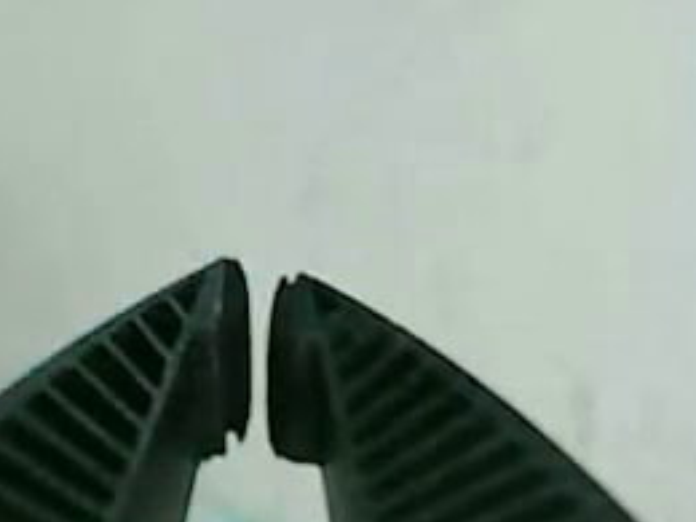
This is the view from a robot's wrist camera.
**What is the true 3D distance from pixel (14, 223) to pixel (153, 261)? Reply in plain English.**
Estimated: 1.8 inches.

**For this image, is the camera closer to pixel (261, 100) or not, when compared with pixel (204, 437)? (yes/no)**
no

**For this image, determine the depth of pixel (153, 261). Reply in plain English.**
13.8 inches from the camera.

**What's the distance to pixel (172, 100) from the camera position? Reply in plain English.**
That's 14.4 inches.

